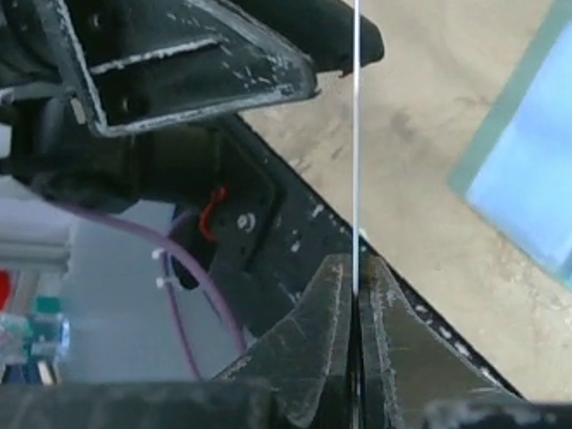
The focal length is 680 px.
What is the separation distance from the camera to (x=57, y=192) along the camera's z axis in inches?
17.99

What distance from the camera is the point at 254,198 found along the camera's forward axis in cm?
48.4

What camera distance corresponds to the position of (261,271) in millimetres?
477

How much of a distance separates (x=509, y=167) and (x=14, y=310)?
3.475 feet

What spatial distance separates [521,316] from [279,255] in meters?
0.197

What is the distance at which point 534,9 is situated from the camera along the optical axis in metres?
0.306

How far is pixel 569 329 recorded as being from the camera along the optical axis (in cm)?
27.8

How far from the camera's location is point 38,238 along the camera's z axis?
82.5 cm

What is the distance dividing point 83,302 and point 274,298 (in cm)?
37.9

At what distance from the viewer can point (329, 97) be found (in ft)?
1.437

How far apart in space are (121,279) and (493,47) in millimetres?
468

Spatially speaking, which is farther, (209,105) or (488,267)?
(488,267)

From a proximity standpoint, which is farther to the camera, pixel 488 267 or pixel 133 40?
pixel 488 267

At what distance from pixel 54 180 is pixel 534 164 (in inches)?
12.01

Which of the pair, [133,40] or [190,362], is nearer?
[133,40]

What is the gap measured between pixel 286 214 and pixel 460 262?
0.515ft

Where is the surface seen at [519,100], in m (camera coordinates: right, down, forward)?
(0.103, -0.050, 0.289)

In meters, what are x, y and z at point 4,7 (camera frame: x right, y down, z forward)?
(-0.111, -0.082, 0.279)

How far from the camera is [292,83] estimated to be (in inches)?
8.20

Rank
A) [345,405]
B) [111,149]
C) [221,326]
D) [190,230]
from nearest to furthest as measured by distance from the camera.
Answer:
[345,405] < [111,149] < [221,326] < [190,230]

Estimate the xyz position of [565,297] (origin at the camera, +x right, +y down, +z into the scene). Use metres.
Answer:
(0.120, 0.036, 0.281)

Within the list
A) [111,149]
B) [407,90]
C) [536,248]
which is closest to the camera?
[536,248]

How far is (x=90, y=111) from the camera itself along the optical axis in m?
0.240
